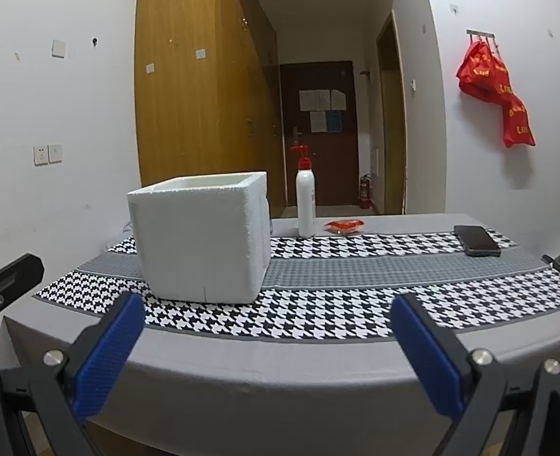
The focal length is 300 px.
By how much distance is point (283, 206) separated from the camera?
4.011 meters

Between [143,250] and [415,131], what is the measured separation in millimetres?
2030

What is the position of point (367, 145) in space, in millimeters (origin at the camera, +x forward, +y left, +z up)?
(3919, -1240, 1142)

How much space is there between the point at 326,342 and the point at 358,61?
4209 mm

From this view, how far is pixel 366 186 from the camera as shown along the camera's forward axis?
390.8 cm

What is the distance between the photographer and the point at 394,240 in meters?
0.603

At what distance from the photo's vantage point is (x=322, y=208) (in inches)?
161.36

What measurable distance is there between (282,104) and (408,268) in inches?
153.85

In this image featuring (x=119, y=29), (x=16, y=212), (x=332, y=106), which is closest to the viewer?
(x=16, y=212)

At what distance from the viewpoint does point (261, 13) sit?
8.833 feet

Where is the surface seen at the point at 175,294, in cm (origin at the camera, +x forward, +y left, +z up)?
(40.3, 15.0, -9.8)

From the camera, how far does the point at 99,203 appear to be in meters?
1.398

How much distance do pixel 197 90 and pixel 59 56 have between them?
85.0 centimetres

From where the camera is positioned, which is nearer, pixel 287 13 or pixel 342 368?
pixel 342 368

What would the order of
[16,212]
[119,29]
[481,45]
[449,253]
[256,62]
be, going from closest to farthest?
[449,253] → [16,212] → [481,45] → [119,29] → [256,62]

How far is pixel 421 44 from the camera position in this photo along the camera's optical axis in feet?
4.703

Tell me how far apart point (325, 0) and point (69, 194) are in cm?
317.5

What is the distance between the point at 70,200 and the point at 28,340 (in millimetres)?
1123

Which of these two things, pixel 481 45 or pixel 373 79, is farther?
pixel 373 79

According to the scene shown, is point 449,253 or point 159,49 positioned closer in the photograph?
point 449,253

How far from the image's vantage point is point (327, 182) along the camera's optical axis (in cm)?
415.5

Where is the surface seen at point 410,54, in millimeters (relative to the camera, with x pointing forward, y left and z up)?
(1692, -949, 1208)

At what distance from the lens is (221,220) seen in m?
0.364
